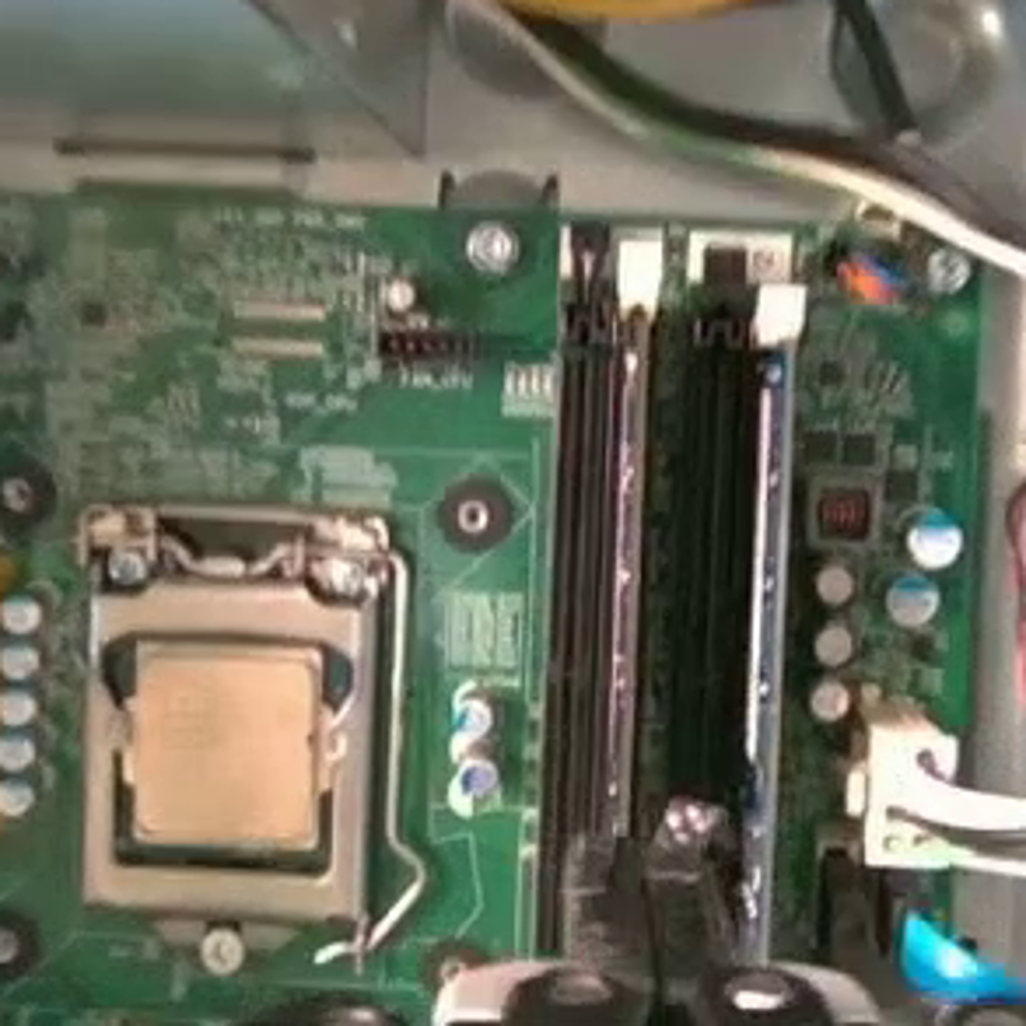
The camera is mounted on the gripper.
[INFO] the CPU socket aperture needed: 4.7 cm.
[INFO] distance the motherboard located at column 117, row 621 to the CPU socket located at column 232, row 737: 2.6 cm.
[INFO] the CPU socket overall length: 6.6 cm.
